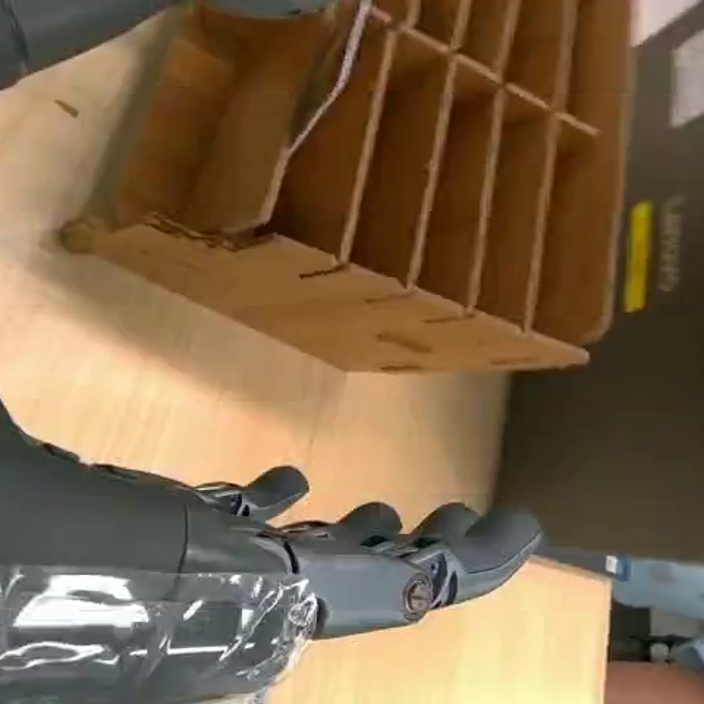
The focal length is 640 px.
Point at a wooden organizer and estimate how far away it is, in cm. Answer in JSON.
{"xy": [402, 242], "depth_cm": 22.8}
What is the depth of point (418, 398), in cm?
38.7
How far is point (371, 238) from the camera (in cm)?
24.1
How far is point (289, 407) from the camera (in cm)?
31.0
